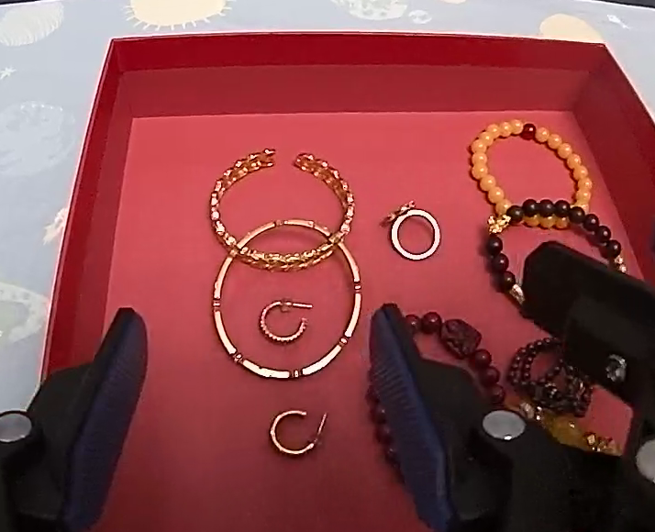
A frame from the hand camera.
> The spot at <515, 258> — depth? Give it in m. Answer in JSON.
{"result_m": 0.236}
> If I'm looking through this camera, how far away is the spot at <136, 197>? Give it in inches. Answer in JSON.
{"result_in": 9.2}
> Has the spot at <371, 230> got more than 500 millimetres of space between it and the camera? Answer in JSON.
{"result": false}
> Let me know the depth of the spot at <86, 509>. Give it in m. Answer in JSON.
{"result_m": 0.075}
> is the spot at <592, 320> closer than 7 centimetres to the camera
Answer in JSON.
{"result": false}
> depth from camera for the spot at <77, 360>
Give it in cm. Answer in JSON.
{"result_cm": 17.2}
